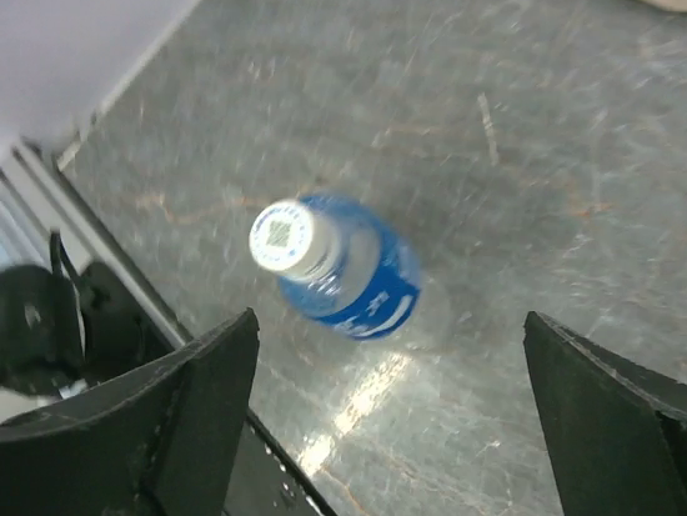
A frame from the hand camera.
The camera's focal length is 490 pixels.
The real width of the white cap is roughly 0.034 meters.
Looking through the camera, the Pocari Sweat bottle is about 0.216 meters away.
